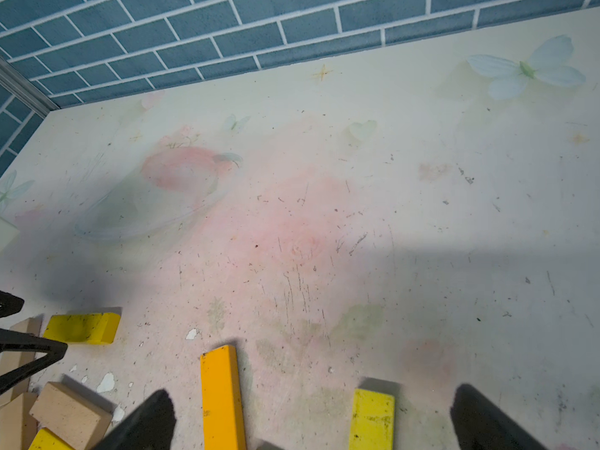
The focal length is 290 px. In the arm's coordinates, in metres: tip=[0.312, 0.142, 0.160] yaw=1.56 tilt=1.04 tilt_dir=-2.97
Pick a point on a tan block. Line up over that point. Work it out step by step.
Tan block: pixel (77, 421)
Going straight down, the gripper lands at: (361, 411)
Error right in the image ≈ -0.268 m
Error up in the image ≈ -0.009 m
Image right, in the arm's axes = (cos(yaw), sin(yaw)) = (cos(1.56), sin(1.56)) = (0.011, 1.000)
Image up, in the arm's axes = (-sin(yaw), cos(yaw)) = (-1.000, 0.011)
Move = error right × image right + error up × image up = -0.268 × (0.011, 1.000) + (-0.009) × (-1.000, 0.011) = (0.006, -0.268) m
Goal = tip + move = (0.312, 0.142) + (0.006, -0.268) = (0.318, -0.126) m
Length of the move = √(0.006² + (-0.268)²) = 0.268 m
Lined up before the move (within 0.02 m)? 0.268 ≥ 0.02, so no
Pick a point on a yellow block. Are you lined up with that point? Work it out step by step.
Yellow block: pixel (224, 432)
Going straight down, the gripper lands at: (361, 411)
Error right in the image ≈ -0.110 m
Error up in the image ≈ -0.013 m
Image right, in the arm's axes = (cos(yaw), sin(yaw)) = (cos(1.56), sin(1.56)) = (0.011, 1.000)
Image up, in the arm's axes = (-sin(yaw), cos(yaw)) = (-1.000, 0.011)
Move = error right × image right + error up × image up = -0.110 × (0.011, 1.000) + (-0.013) × (-1.000, 0.011) = (0.012, -0.110) m
Goal = tip + move = (0.312, 0.142) + (0.012, -0.110) = (0.324, 0.032) m
Length of the move = √(0.012² + (-0.110)²) = 0.111 m
Lined up (within 0.02 m)? 0.111 ≥ 0.02, so no
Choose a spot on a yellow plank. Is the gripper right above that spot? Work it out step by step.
Yellow plank: pixel (94, 327)
Going straight down, the gripper lands at: (361, 411)
Error right in the image ≈ -0.285 m
Error up in the image ≈ 0.073 m
Image right, in the arm's axes = (cos(yaw), sin(yaw)) = (cos(1.56), sin(1.56)) = (0.011, 1.000)
Image up, in the arm's axes = (-sin(yaw), cos(yaw)) = (-1.000, 0.011)
Move = error right × image right + error up × image up = -0.285 × (0.011, 1.000) + 0.073 × (-1.000, 0.011) = (-0.076, -0.284) m
Goal = tip + move = (0.312, 0.142) + (-0.076, -0.284) = (0.236, -0.142) m
Length of the move = √((-0.076)² + (-0.284)²) = 0.294 m
Lined up (within 0.02 m)? 0.294 ≥ 0.02, so no
